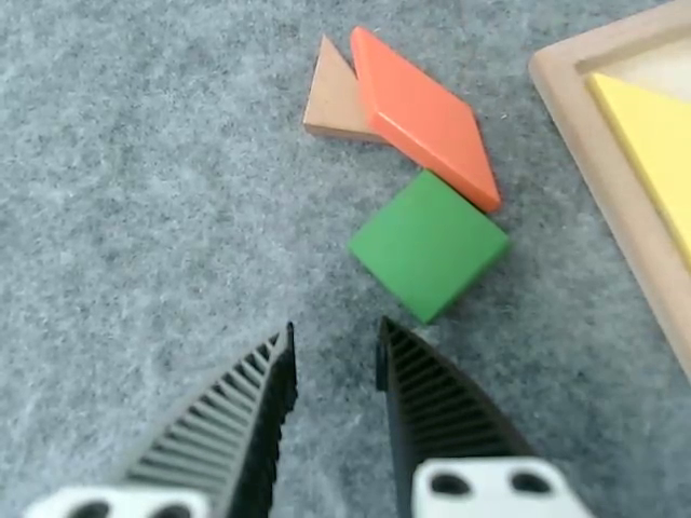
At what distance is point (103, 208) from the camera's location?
169 millimetres

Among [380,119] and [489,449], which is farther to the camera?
[380,119]

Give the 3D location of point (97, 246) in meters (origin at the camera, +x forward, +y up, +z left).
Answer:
(0.165, 0.002, 0.079)

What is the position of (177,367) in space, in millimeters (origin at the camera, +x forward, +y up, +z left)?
(154, -36, 49)

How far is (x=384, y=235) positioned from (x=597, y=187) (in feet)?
0.205

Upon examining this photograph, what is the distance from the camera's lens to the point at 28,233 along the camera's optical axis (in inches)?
6.62

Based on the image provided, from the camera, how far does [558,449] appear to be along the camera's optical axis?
136 mm

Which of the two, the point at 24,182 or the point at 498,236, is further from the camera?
the point at 24,182

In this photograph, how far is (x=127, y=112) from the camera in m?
0.178

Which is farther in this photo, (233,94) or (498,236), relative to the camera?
(233,94)

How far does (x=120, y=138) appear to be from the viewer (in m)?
0.175

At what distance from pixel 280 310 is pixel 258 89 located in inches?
3.00

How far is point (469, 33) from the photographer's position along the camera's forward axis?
16.1 centimetres

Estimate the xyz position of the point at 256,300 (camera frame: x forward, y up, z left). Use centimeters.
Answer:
(15.5, -1.5, 2.5)

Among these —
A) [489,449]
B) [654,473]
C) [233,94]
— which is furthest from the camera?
[233,94]

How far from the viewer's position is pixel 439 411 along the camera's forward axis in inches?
3.70

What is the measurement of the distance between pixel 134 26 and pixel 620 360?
7.88 inches

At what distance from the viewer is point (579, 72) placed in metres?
0.150

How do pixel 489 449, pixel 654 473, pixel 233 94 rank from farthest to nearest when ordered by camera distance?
pixel 233 94
pixel 654 473
pixel 489 449

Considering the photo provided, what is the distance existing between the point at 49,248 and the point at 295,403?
9.9 cm

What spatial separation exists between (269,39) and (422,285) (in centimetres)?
10.3

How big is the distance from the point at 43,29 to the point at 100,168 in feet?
0.221

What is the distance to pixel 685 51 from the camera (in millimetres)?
152
